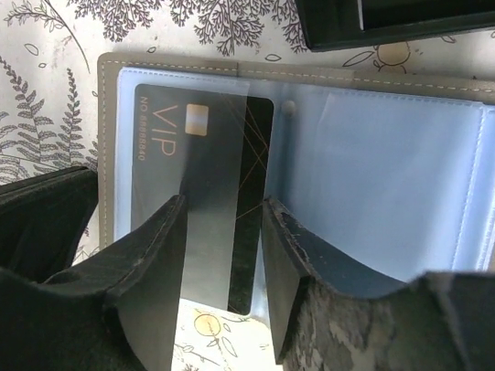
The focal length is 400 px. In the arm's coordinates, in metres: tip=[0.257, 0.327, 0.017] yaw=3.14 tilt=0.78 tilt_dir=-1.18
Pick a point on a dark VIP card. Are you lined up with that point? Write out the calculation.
Dark VIP card: pixel (200, 140)
Spot straight below the gripper: (223, 206)
Error right in the picture ≈ -0.007 m
Error up in the picture ≈ 0.025 m
Picture right, in the arm's axes = (cos(yaw), sin(yaw)) = (cos(3.14), sin(3.14)) = (-1.000, 0.002)
Picture up, in the arm's axes = (-sin(yaw), cos(yaw)) = (-0.002, -1.000)
Move = error right × picture right + error up × picture up = -0.007 × (-1.000, 0.002) + 0.025 × (-0.002, -1.000) = (0.007, -0.025) m
New position = tip + move = (0.257, 0.327) + (0.007, -0.025) = (0.264, 0.302) m
Distance to move = √(0.007² + (-0.025)²) = 0.026 m
Lined up (within 0.02 m)? 0.026 ≥ 0.02, so no
